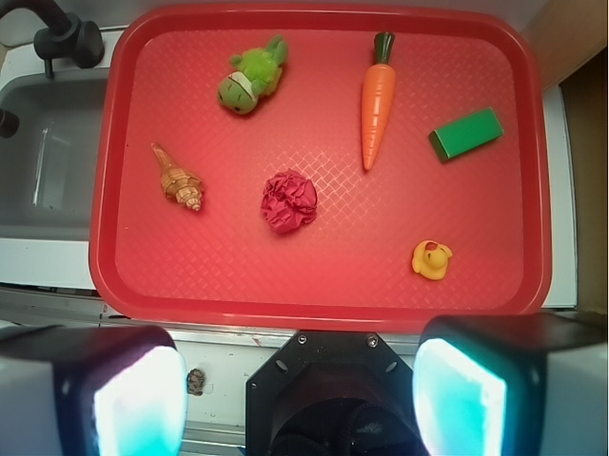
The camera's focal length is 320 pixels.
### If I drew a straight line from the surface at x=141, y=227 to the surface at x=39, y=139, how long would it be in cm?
17.2 centimeters

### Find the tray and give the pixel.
x=314, y=276

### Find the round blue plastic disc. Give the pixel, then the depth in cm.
can't see any round blue plastic disc

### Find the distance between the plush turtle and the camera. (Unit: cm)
26.3 centimeters

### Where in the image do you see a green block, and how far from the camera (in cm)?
x=464, y=132, 26.3 centimeters

